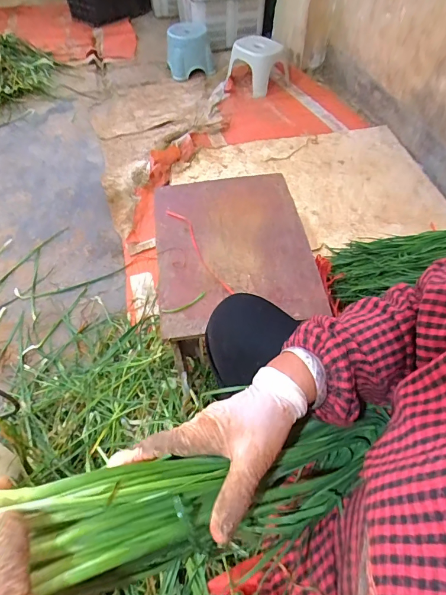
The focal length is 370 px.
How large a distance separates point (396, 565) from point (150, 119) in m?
2.33

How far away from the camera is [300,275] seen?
76.8 centimetres

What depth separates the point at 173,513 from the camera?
0.28m

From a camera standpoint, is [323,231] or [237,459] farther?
[323,231]

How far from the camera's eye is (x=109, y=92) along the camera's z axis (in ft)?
8.13

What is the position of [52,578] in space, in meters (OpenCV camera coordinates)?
(-0.107, 0.176, 0.235)

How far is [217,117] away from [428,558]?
2121 millimetres

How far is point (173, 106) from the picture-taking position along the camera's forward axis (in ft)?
7.64

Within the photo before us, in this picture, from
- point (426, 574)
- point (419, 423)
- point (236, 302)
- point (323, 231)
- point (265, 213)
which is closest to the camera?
point (426, 574)

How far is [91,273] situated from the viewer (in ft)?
4.17

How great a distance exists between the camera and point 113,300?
118.0 cm

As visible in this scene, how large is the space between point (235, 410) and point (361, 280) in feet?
2.66

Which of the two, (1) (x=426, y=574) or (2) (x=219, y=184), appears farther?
(2) (x=219, y=184)

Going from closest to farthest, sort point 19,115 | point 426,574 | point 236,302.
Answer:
point 426,574 < point 236,302 < point 19,115

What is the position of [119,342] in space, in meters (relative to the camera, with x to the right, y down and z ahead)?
(-0.283, 0.122, 1.020)

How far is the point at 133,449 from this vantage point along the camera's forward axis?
1.057ft

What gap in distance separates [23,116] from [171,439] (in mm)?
2549

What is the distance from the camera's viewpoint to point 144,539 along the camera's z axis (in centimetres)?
26.6

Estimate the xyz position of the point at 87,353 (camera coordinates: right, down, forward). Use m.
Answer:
(-0.377, 0.157, 1.040)

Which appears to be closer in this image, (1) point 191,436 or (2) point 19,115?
(1) point 191,436

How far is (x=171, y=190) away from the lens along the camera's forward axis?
978 mm

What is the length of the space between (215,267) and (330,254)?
0.60m

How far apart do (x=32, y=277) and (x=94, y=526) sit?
1173mm
